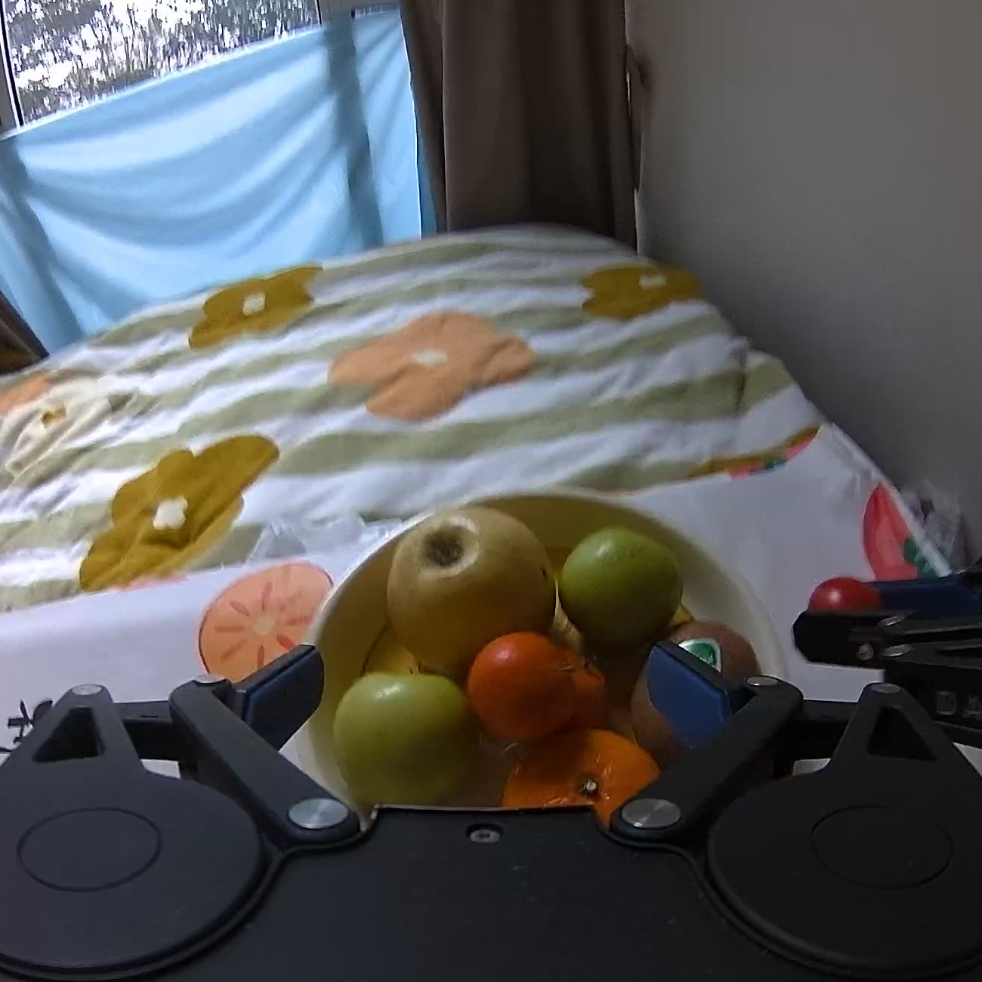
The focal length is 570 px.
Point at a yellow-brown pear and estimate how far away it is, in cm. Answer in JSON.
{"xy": [467, 578], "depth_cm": 21.4}
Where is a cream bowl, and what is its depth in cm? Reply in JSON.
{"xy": [714, 582], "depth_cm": 24.3}
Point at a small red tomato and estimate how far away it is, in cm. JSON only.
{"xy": [844, 595], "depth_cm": 16.6}
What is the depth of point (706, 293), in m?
1.08
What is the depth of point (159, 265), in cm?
121.7
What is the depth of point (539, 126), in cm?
110.5
